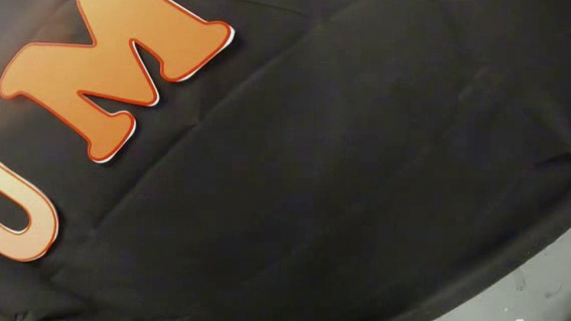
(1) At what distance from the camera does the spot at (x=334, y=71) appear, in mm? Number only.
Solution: 613
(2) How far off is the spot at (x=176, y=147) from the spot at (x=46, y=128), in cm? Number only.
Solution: 26.1
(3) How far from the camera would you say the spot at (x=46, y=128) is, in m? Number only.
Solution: 0.496
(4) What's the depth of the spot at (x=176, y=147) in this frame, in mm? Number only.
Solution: 589
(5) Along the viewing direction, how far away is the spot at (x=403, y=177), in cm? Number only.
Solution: 72.1
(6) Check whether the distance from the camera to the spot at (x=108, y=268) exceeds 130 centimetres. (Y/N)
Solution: N.
